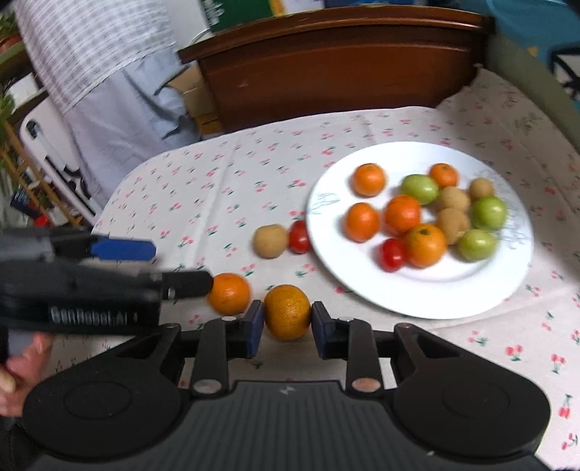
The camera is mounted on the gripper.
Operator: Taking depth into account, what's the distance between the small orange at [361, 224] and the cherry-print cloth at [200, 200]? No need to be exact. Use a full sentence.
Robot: The Euclidean distance from the small orange at [361, 224] to the cherry-print cloth at [200, 200] measures 20 cm.
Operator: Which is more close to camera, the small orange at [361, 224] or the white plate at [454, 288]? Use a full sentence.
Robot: Between the small orange at [361, 224] and the white plate at [454, 288], the one more in the foreground is the white plate.
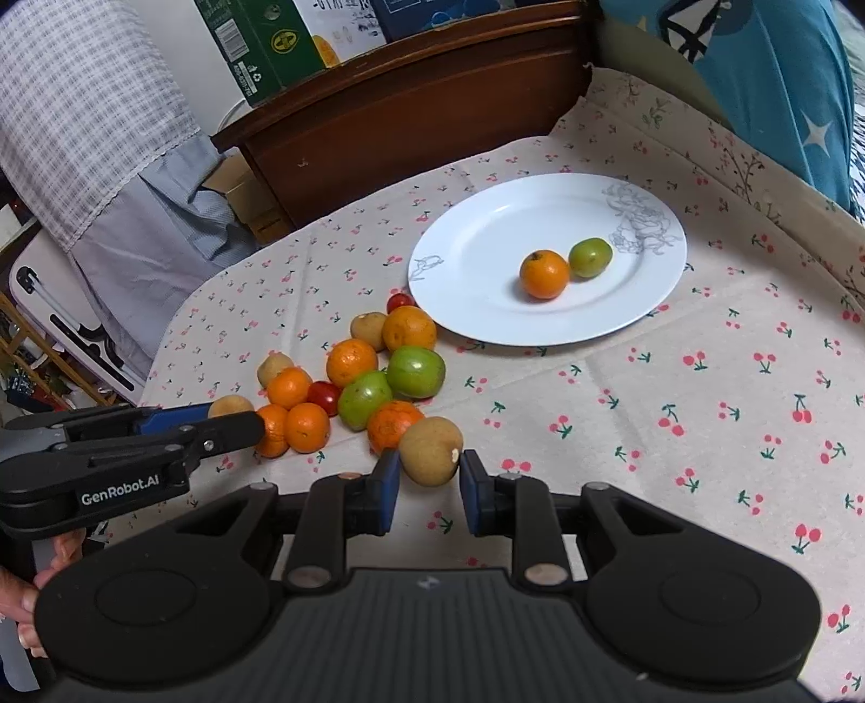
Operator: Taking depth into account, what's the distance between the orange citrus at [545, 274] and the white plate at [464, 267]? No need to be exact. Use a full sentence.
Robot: The Euclidean distance from the orange citrus at [545, 274] to the white plate at [464, 267] measures 8 cm.
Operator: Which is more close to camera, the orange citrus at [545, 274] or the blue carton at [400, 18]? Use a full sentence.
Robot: Between the orange citrus at [545, 274] and the blue carton at [400, 18], the one more in the foreground is the orange citrus.
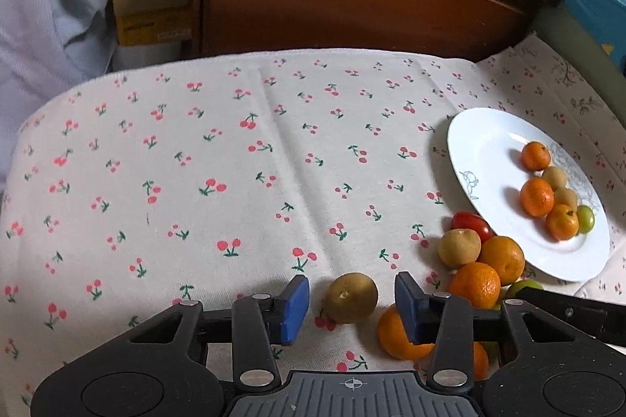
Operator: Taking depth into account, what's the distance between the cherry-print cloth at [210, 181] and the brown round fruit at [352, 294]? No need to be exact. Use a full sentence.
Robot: The Euclidean distance from the cherry-print cloth at [210, 181] to the brown round fruit at [352, 294] measures 12 cm.
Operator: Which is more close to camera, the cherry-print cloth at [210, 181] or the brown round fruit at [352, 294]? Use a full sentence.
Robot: Between the cherry-print cloth at [210, 181] and the brown round fruit at [352, 294], the one more in the foreground is the brown round fruit.
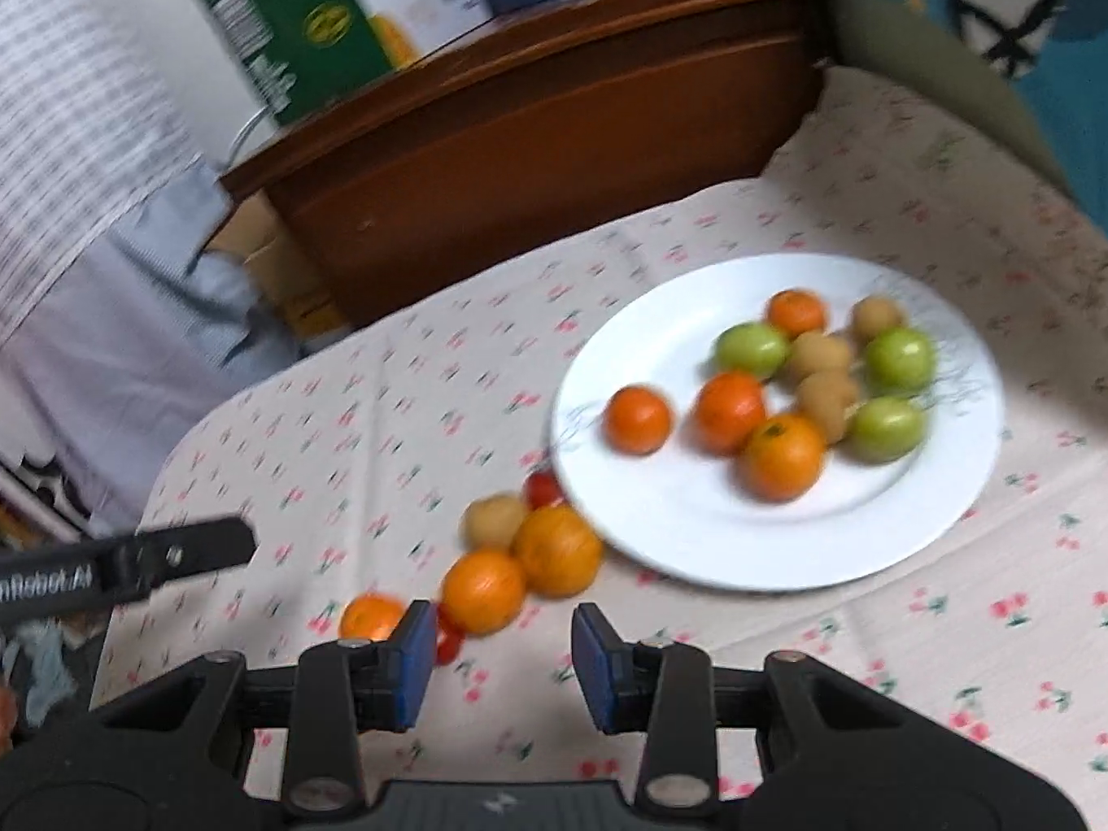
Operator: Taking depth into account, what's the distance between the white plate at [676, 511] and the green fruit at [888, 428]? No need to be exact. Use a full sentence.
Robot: The Euclidean distance from the white plate at [676, 511] to the green fruit at [888, 428] measures 9 cm.
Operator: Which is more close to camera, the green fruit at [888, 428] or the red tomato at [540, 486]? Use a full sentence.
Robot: Between the green fruit at [888, 428] and the red tomato at [540, 486], the one more in the foreground is the green fruit.
